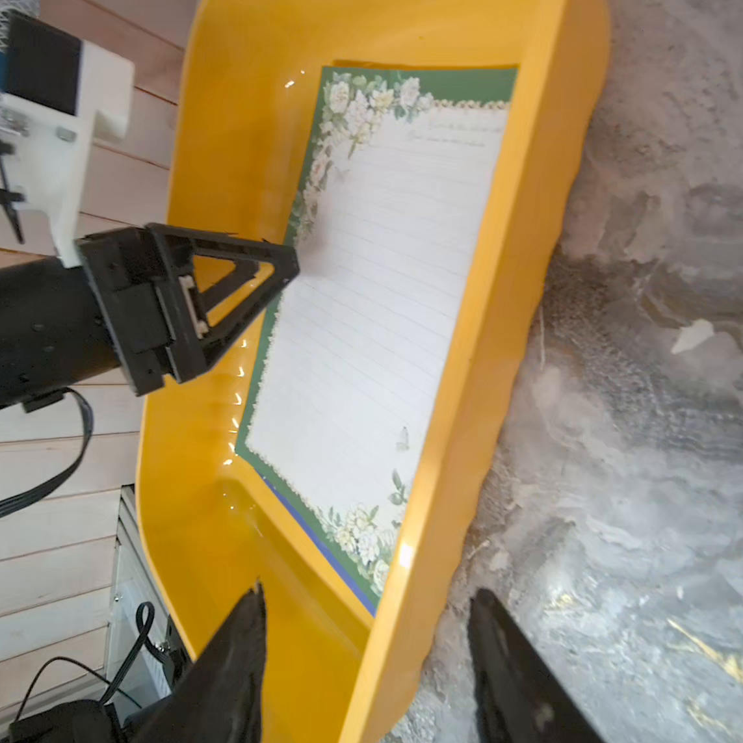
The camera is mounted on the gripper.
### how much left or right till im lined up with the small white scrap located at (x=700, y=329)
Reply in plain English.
0.105 m right to line up with the small white scrap located at (x=700, y=329).

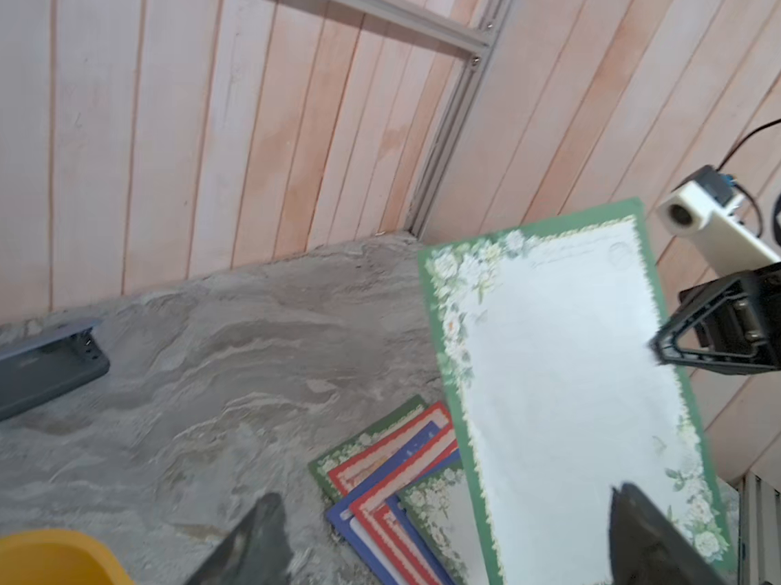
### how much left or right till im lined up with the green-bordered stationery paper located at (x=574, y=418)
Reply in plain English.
0.078 m right to line up with the green-bordered stationery paper located at (x=574, y=418).

